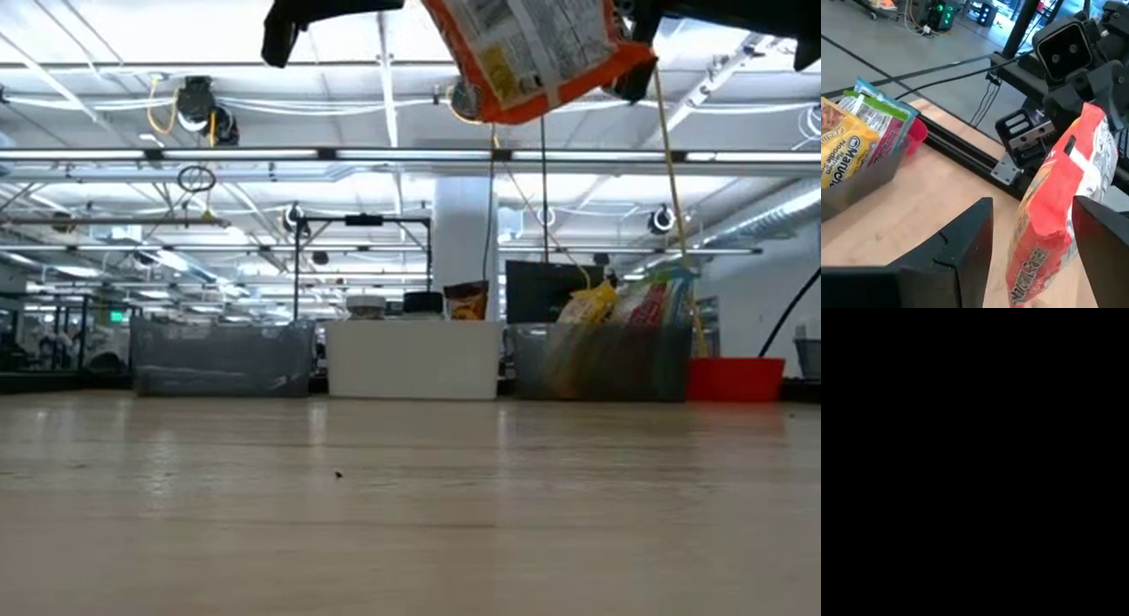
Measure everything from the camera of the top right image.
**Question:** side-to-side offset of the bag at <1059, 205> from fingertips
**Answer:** 12 millimetres to the right

